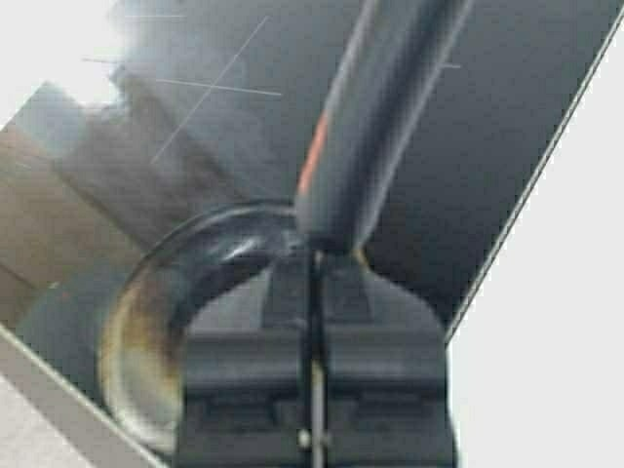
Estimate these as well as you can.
Estimate the camera's range to point (404, 185). In millimetres, please.
Approximately 485 mm.
From the camera, how far is the pan at (147, 322) in millimetres?
Approximately 481 mm.
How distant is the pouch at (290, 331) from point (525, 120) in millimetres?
Can't see any pouch.
